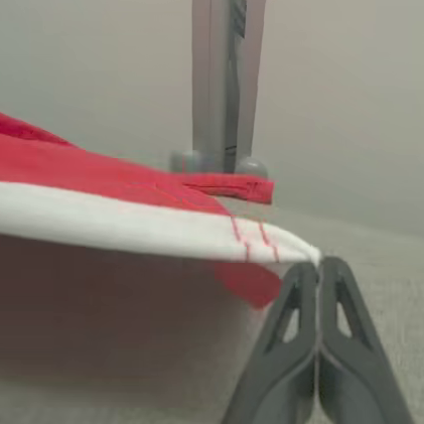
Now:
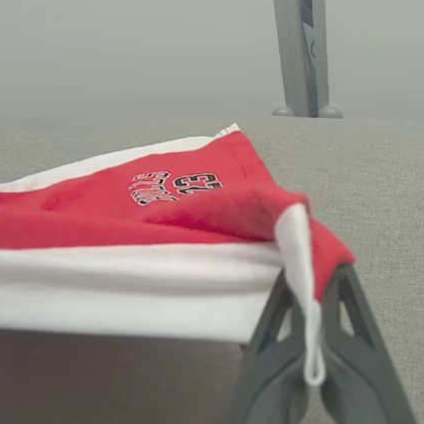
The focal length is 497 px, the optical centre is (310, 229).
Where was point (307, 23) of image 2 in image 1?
[235, 52]
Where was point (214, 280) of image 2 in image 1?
moved
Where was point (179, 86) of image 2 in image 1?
[46, 106]
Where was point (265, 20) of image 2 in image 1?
[177, 42]
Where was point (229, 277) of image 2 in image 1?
moved
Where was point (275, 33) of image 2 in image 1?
[189, 62]
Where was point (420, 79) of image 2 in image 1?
[376, 160]
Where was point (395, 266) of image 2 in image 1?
out of view
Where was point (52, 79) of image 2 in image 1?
out of view
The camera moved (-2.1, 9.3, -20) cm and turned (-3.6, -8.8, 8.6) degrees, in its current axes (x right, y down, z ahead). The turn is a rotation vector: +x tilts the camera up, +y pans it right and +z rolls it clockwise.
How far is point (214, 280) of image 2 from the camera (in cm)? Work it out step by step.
In image 1: it moved, so can't triangulate
Depth by eye ≈ 11.5 cm
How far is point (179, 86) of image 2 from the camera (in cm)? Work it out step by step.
In image 1: (46, 106)
Lens distortion: small
Without the rotation = (46, 106) rotated by (3.6, 8.8, -8.6) degrees = (118, 115)
Shift in x = 118 - 179 = -61 px
Pixels from centre = 118 - 310 = -192 px
Depth = (focal length × move right - pixels from centre × move ahead) / shift = (497 × (-2.1) - (-192) × (-20)) / (-61) = (-1043.7 - 3840) / (-61) = -4883.7 / (-61) = 80.1 cm
